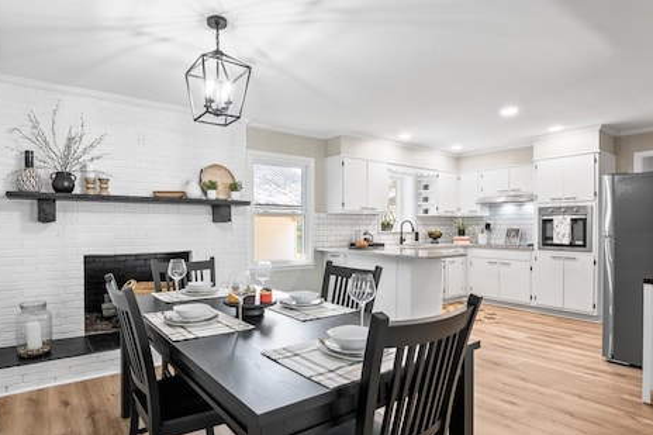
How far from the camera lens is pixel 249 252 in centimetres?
472

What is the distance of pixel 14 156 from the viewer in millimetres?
3125

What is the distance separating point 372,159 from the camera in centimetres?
579

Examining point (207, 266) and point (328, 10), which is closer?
point (328, 10)

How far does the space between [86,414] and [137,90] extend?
270 cm

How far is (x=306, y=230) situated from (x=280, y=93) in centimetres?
211

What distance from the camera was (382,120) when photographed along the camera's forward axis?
4.88 m

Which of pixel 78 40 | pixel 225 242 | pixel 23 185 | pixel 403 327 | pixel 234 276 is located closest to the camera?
pixel 403 327

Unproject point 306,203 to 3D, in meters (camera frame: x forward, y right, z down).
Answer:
(5.44, -0.29, -0.19)

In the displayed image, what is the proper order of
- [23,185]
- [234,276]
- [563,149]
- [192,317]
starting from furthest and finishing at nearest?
[563,149], [23,185], [234,276], [192,317]

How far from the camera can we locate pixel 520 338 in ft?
15.2

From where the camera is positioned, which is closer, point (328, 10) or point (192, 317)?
point (192, 317)

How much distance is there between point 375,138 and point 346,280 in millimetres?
3533

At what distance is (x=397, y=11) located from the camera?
7.92 feet

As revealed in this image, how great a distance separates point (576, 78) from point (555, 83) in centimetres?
16

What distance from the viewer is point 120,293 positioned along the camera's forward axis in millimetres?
1534

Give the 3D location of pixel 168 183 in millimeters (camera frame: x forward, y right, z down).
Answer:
(3996, -1631, -347)

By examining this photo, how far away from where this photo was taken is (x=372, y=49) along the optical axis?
293 cm

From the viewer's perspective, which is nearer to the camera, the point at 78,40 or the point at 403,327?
the point at 403,327

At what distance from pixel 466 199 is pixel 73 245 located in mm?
5900

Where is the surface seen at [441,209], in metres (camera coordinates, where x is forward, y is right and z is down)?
(6.95, 1.86, -0.14)

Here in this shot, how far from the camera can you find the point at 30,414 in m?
2.50

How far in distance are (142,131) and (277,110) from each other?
4.67 feet
